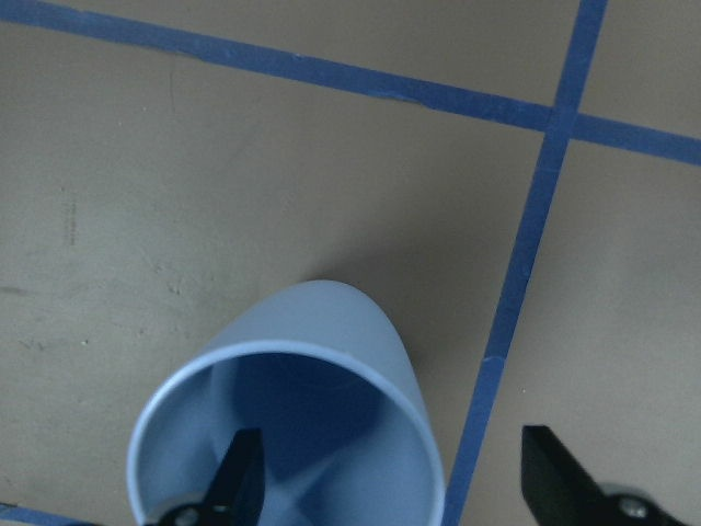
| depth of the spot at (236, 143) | 0.207 m |
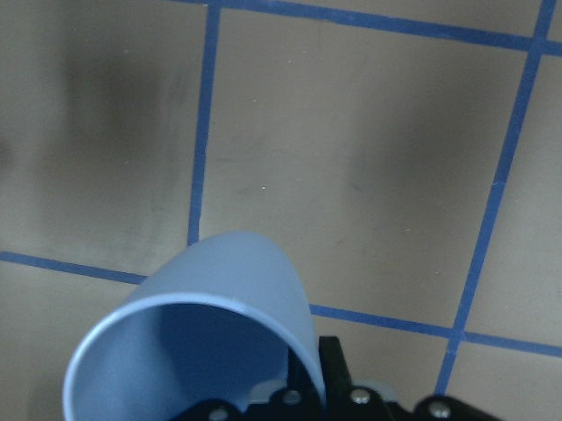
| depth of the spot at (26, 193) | 0.366 m |
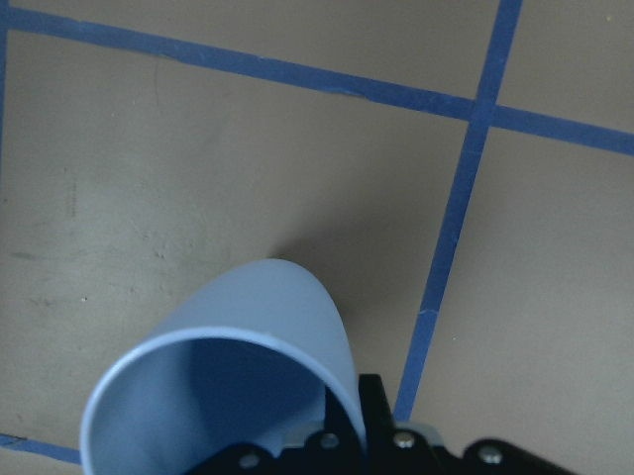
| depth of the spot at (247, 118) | 0.221 m |
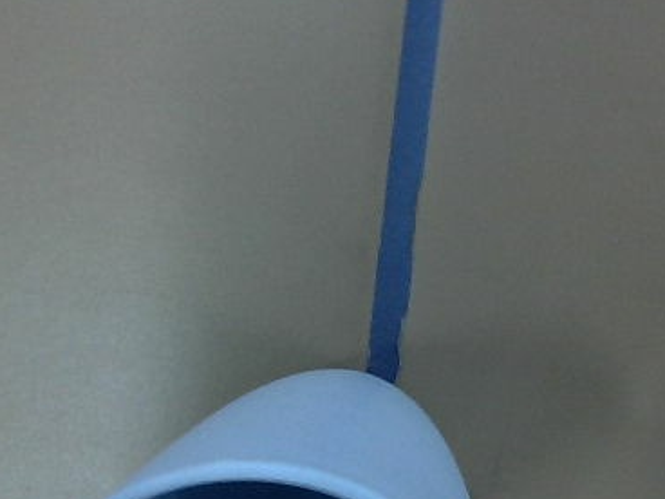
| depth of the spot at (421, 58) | 0.233 m |
